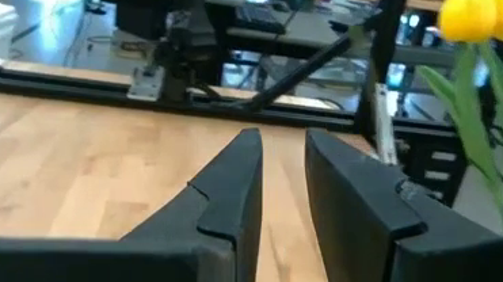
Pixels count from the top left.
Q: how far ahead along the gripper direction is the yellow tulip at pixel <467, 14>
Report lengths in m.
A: About 0.180 m, forward only.
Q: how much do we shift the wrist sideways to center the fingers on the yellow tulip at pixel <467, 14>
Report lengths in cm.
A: It comes to 13.2 cm to the right.
